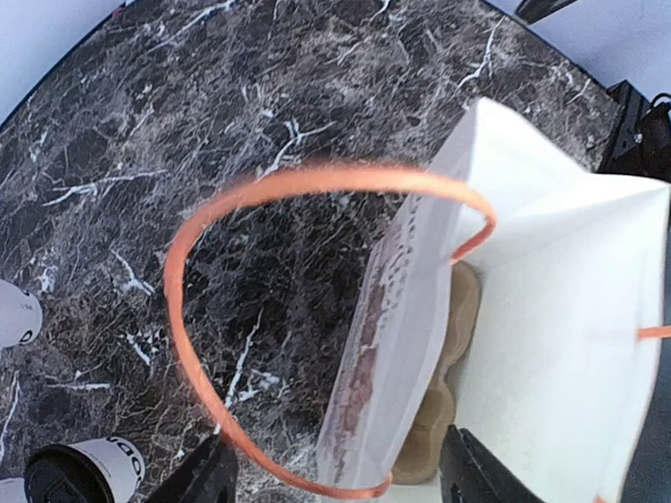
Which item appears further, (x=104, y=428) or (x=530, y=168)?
(x=104, y=428)

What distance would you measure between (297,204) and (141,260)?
0.176 m

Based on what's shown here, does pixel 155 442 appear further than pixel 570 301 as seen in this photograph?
Yes

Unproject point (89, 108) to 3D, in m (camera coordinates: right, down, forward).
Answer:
(-0.316, -0.183, 0.410)

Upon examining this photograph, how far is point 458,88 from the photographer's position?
1.494ft

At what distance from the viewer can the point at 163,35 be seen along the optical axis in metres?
0.443

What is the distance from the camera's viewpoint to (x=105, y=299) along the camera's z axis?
0.363 m

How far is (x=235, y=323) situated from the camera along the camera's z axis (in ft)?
1.216

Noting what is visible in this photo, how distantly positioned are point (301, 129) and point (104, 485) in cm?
39.8

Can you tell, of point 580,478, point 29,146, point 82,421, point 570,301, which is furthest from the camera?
point 29,146

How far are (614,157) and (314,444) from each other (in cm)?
53.0

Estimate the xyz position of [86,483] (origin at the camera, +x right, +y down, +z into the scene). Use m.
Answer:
(-0.186, 0.175, 0.216)

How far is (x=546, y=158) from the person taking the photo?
0.151 meters

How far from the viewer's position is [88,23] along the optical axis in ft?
1.456

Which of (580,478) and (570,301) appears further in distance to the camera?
(570,301)

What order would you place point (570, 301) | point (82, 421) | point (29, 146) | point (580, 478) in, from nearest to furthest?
point (580, 478), point (570, 301), point (82, 421), point (29, 146)

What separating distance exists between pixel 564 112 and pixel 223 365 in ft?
1.780

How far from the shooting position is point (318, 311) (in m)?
0.380

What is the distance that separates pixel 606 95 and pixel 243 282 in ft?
1.984

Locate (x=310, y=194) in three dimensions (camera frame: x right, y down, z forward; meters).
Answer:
(-0.026, -0.060, 0.406)

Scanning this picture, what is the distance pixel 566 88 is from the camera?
47.8 centimetres

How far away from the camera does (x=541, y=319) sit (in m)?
0.212

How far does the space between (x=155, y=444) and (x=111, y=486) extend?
0.097 metres
